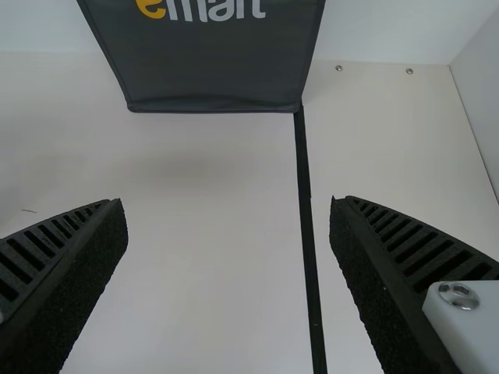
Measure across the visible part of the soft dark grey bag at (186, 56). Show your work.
Real size ~ 29.1 cm
Edge pixels: (105, 56), (312, 56)
Size in the image = 312 - 105 = 207 px
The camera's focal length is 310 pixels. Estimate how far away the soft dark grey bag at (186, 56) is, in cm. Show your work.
Distance from the camera = focal length * real size / size in the image = 310 * 29.1 / 207 = 43.6 cm
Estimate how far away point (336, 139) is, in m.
0.52
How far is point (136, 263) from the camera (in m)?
0.42
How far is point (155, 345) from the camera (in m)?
0.38
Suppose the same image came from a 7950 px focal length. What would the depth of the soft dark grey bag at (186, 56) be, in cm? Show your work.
Distance from the camera = focal length * real size / size in the image = 7950 * 29.1 / 207 = 1117.6 cm
